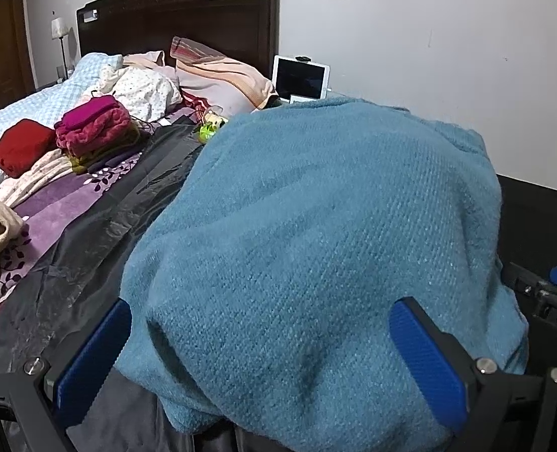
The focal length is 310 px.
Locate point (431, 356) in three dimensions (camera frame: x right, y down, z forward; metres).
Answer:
(0.047, 0.040, 0.083)

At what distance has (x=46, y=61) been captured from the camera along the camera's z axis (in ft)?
7.486

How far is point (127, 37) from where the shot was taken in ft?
5.060

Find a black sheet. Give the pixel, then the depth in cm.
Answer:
(105, 239), 35.2 cm

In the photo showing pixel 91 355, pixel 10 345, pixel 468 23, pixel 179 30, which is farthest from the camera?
pixel 179 30

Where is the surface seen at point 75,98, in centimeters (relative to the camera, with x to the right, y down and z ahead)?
(-88.0, -55.8, 108.8)

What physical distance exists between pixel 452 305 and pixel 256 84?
1.107m

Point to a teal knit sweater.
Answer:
(316, 249)

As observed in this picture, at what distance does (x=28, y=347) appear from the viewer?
0.752 ft

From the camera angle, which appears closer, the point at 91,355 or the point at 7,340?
the point at 91,355

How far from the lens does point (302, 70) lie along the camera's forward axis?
37.89 inches

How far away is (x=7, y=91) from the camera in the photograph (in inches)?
89.60

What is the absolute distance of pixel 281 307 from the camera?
0.115 m

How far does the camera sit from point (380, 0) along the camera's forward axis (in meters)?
0.874

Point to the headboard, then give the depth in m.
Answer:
(185, 13), 1.265 m

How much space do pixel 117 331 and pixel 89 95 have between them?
135.8 cm

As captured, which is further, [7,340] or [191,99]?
[191,99]

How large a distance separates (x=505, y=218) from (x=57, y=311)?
1.787 feet

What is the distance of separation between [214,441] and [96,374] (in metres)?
0.163

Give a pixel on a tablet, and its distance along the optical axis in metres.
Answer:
[299, 79], 0.983 metres

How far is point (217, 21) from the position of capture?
3.950ft
